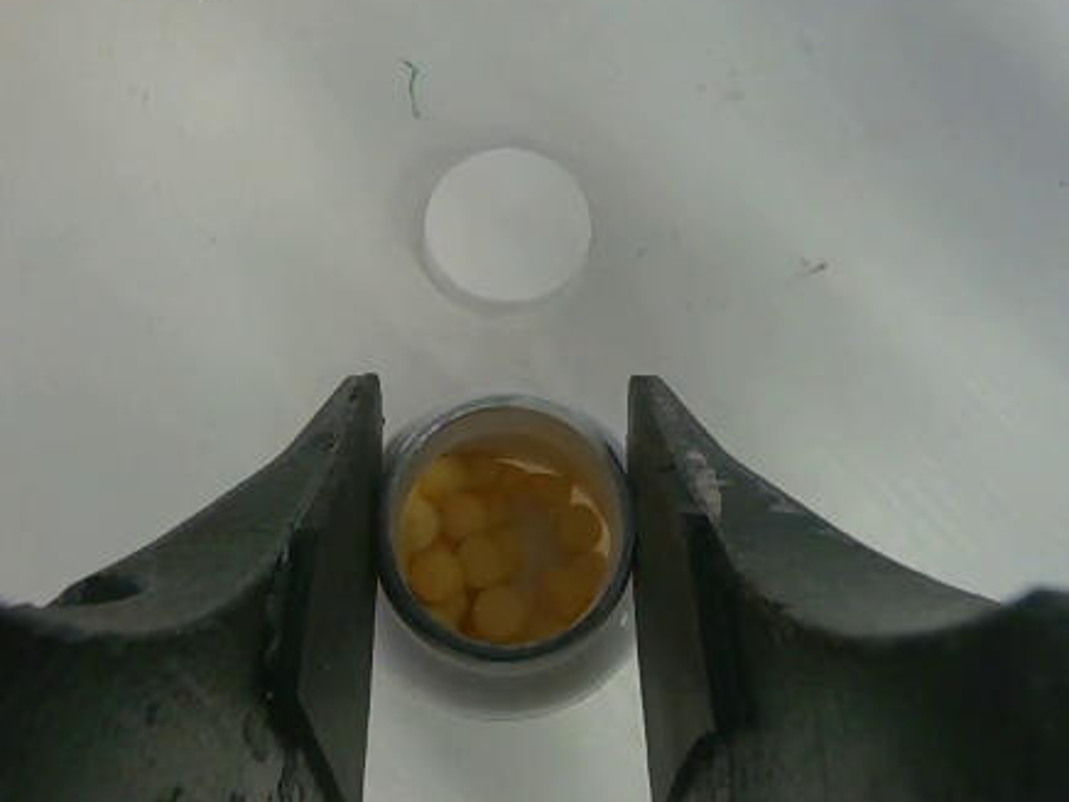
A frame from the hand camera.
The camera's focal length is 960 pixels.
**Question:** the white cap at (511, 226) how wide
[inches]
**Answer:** Around 1.5 in across.

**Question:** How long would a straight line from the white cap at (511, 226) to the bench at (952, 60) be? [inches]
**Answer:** Best guess: 5.2 in.

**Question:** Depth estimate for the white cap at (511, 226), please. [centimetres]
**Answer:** I'd say 22.3 cm.

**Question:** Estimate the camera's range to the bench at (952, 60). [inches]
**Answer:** About 10.1 in.

